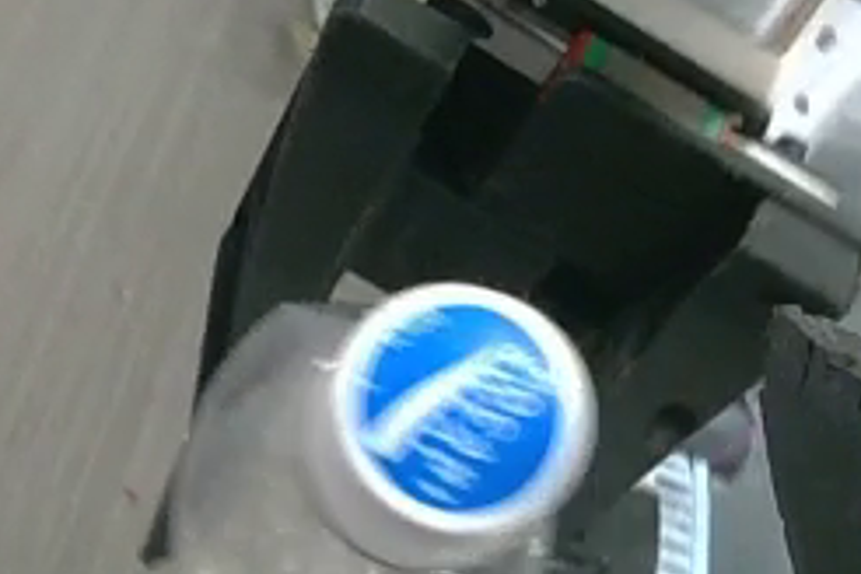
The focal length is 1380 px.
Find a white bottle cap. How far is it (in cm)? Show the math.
Pixel: (463, 407)
Opposite edges: (453, 285), (453, 565)
Size in the image = 565 - 285 = 280 px
Real size: about 3.2 cm
Distance = focal length * real size / size in the image = 1380 * 3.2 / 280 = 15.8 cm
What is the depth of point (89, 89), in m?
0.654
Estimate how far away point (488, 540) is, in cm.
15.4
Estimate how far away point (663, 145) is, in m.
0.232
